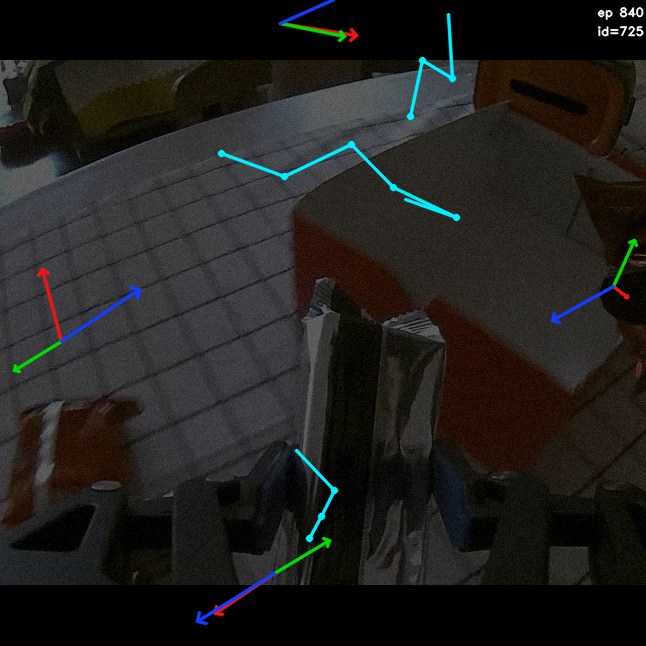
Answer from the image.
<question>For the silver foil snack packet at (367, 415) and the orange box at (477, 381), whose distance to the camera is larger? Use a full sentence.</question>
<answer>Between the silver foil snack packet at (367, 415) and the orange box at (477, 381), the more distant from the lens is the orange box.</answer>
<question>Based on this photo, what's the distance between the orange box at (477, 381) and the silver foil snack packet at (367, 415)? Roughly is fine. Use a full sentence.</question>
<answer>The vector from the orange box at (477, 381) to the silver foil snack packet at (367, 415) has a length of 16 centimetres.</answer>
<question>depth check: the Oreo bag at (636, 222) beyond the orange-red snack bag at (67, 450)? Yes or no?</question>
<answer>no</answer>
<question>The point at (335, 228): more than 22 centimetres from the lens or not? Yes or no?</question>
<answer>yes</answer>
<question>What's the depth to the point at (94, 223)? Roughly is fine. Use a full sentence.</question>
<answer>In camera coordinates, the point at (94, 223) has a depth of 50 centimetres.</answer>
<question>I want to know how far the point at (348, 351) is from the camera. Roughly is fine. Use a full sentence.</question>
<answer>Looking through the camera, the point at (348, 351) is about 15 centimetres away.</answer>
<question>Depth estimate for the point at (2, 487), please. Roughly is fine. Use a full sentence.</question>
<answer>The photo places the point at (2, 487) at a depth of 31 centimetres.</answer>
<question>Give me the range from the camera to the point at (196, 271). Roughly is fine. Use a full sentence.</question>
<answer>The z-distance from the camera to the point at (196, 271) is 45 centimetres.</answer>
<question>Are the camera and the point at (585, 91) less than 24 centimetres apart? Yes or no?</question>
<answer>no</answer>
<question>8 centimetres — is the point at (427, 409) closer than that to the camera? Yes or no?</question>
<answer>no</answer>
